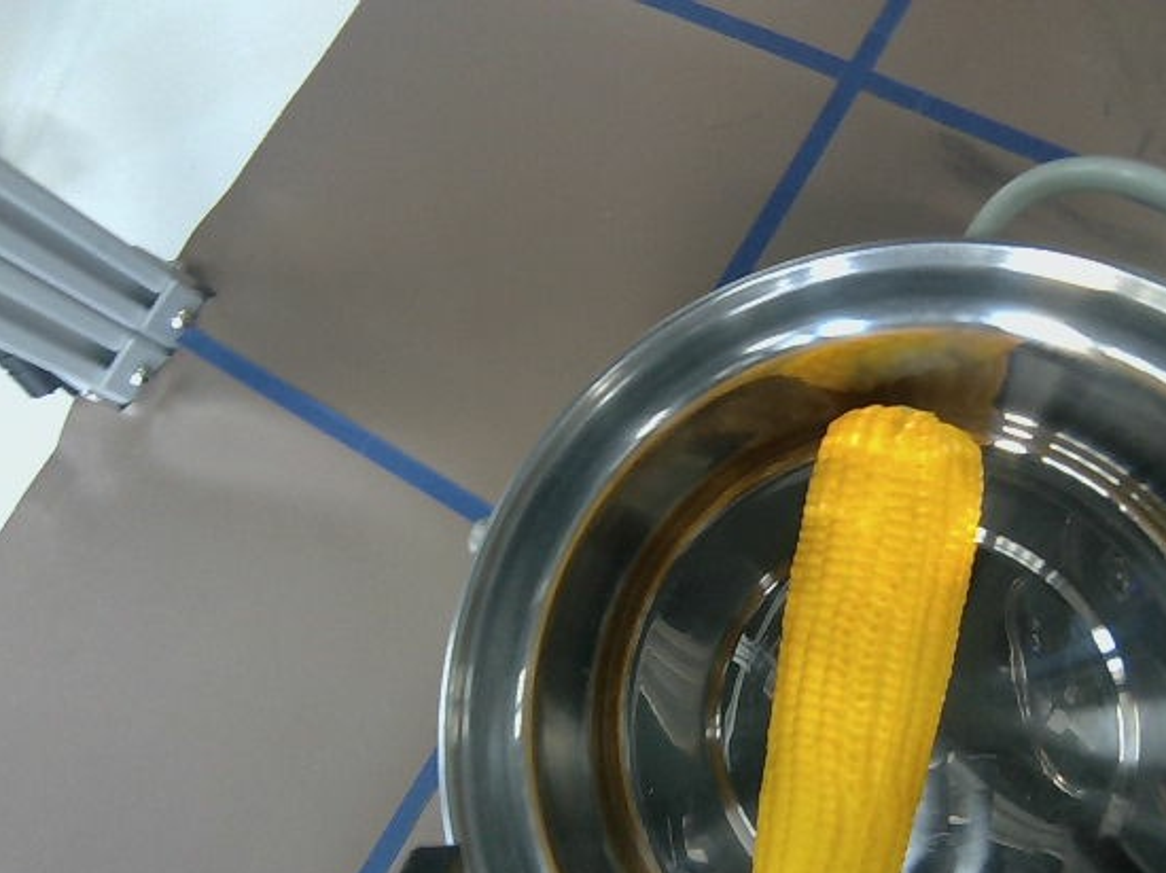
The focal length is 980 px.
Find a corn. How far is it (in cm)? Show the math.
Position in the image: (893, 499)
Endpoints: (773, 699), (936, 731)
Size in pixels = sqrt((936 - 773)^2 + (731 - 699)^2) = 166 px
True size: about 4.5 cm
Depth = focal length * true size / size in pixels = 980 * 4.5 / 166 = 26.6 cm
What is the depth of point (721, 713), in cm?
32.9
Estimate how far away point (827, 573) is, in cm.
27.7
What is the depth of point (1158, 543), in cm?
28.9
